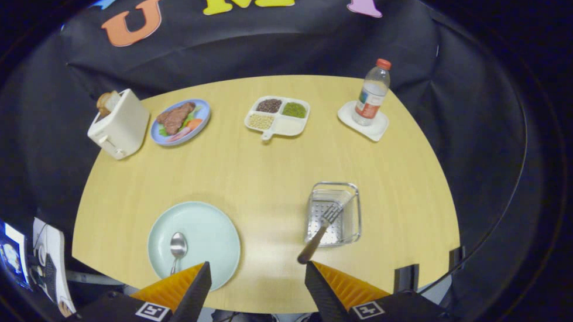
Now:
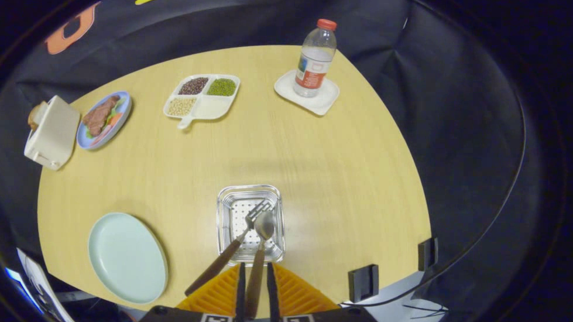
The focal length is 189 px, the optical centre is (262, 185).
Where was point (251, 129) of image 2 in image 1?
[322, 148]
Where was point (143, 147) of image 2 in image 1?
[223, 151]
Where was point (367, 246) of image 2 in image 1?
[411, 249]
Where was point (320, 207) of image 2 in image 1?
[376, 213]
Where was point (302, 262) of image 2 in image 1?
[359, 258]
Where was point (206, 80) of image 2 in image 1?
[280, 102]
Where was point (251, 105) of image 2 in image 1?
[321, 128]
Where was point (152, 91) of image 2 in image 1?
[228, 103]
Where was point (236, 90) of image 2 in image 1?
[307, 114]
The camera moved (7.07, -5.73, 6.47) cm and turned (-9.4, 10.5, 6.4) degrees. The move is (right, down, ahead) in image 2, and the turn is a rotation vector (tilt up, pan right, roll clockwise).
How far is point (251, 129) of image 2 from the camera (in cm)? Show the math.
Match in image 1: (322, 148)
Lens distortion: too large to triangulate
Depth by eye ≈ 35.5 cm
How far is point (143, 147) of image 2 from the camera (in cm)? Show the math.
Match in image 1: (223, 151)
Lens distortion: too large to triangulate
Depth by eye ≈ 34.4 cm
